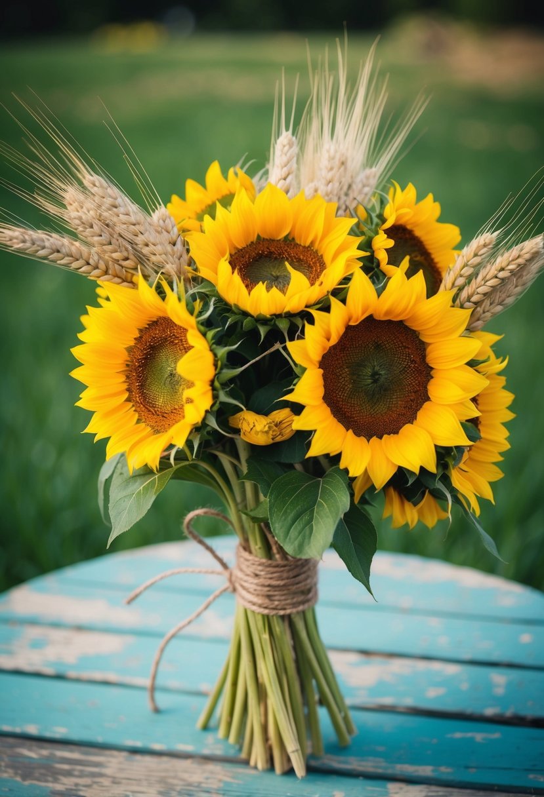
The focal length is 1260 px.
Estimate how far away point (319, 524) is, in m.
0.85
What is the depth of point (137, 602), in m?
1.21
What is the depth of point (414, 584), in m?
1.24
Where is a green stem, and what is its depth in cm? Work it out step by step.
Pixel: (276, 693)
Edges: (251, 611), (302, 777)
Apparent size = √((302 - 251)² + (777 - 611)²) = 174 px
True size ≈ 13.2 cm
Distance = focal length · true size / apparent size = 1260 · 13.2 / 174 = 95.6 cm
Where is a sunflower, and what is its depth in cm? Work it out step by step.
Pixel: (386, 377)
Edges: (355, 493), (419, 272)
Apparent size = √((419 - 355)² + (493 - 272)²) = 230 px
True size ≈ 15.7 cm
Distance = focal length · true size / apparent size = 1260 · 15.7 / 230 = 86.0 cm
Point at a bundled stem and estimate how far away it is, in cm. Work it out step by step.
Pixel: (274, 676)
Edges: (243, 444), (284, 771)
Apparent size = √((284 - 243)² + (771 - 444)²) = 330 px
True size ≈ 25.7 cm
Distance = focal length · true size / apparent size = 1260 · 25.7 / 330 = 98.1 cm
